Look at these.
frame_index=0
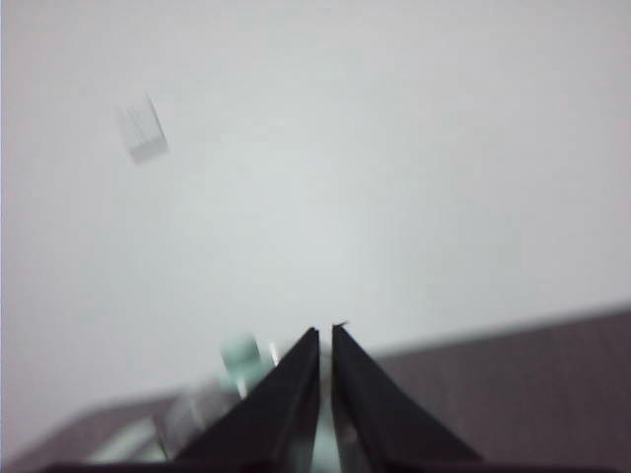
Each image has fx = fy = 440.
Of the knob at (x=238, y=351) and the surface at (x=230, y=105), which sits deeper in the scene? the surface at (x=230, y=105)
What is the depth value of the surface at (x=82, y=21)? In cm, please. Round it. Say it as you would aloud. eighty-three centimetres
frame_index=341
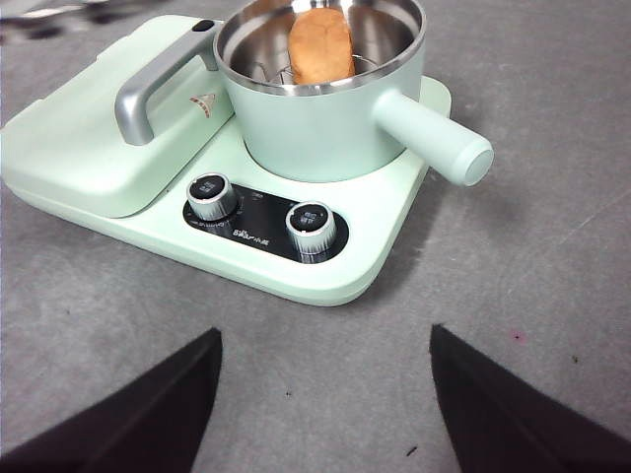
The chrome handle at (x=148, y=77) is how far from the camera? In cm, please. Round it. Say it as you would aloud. thirty-four centimetres
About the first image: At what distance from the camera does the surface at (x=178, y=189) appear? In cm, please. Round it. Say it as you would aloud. eighty-four centimetres
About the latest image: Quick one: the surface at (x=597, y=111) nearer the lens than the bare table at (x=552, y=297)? no
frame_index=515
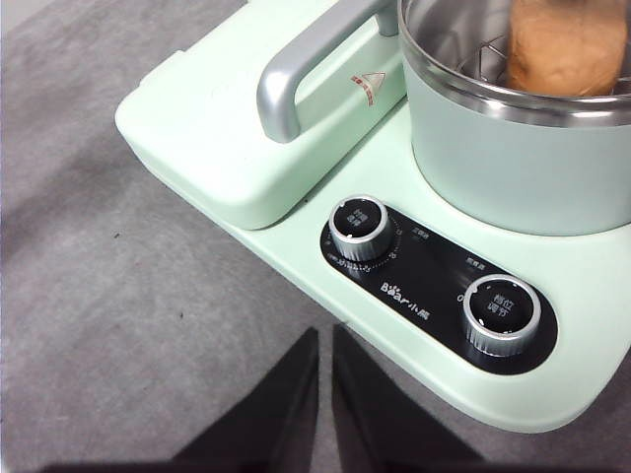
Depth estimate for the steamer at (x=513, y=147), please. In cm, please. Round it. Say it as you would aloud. nineteen centimetres
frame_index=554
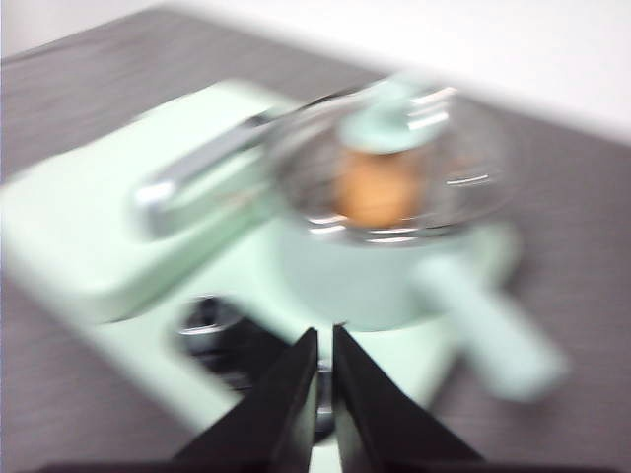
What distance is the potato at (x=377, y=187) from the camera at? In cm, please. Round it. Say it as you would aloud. twenty-eight centimetres
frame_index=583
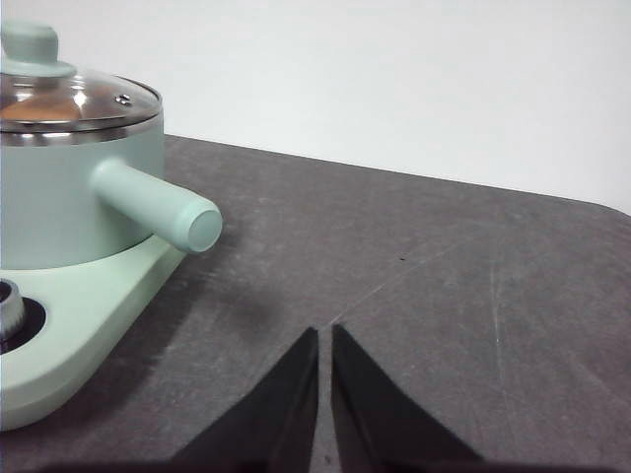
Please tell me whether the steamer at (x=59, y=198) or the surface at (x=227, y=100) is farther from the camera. the surface at (x=227, y=100)
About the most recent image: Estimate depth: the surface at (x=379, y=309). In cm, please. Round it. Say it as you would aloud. thirty-nine centimetres
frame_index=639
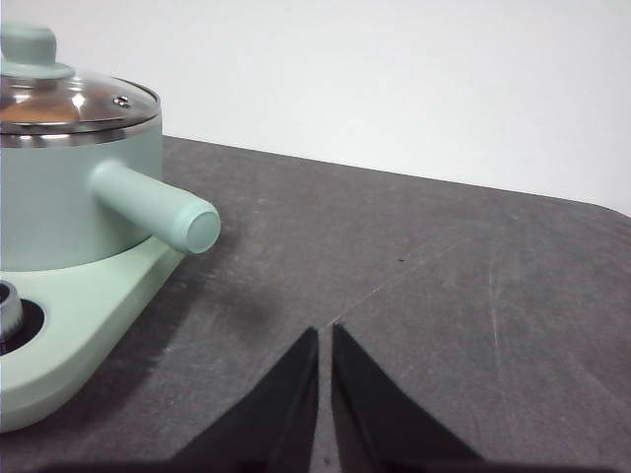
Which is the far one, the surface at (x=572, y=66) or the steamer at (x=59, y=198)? the surface at (x=572, y=66)
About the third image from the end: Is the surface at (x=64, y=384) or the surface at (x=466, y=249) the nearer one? the surface at (x=466, y=249)
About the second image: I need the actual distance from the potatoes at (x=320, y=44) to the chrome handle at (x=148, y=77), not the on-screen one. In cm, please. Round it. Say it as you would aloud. fourteen centimetres
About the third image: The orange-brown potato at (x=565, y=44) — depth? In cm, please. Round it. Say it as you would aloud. twenty centimetres
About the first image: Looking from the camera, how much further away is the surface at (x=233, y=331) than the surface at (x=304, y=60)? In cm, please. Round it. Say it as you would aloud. fifteen centimetres
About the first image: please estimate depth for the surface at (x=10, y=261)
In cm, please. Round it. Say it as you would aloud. ninety-nine centimetres
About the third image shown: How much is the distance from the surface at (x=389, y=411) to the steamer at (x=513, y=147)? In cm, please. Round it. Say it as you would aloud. fifteen centimetres
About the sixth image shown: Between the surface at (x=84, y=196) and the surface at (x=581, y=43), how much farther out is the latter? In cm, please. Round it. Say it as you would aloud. thirty-five centimetres
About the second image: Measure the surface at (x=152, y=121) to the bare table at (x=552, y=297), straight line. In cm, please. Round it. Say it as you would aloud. thirty-four centimetres
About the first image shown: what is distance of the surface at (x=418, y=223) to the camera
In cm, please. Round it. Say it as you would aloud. seventy-three centimetres
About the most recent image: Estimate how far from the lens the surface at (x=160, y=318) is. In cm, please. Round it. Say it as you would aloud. thirty-four centimetres
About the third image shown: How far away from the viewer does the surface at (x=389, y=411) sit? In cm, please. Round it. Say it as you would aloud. eight centimetres
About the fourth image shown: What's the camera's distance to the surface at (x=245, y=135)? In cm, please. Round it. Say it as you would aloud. thirty-four centimetres
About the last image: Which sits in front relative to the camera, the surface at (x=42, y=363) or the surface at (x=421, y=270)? the surface at (x=42, y=363)
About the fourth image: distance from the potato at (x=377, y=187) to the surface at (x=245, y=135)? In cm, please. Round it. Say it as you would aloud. twelve centimetres
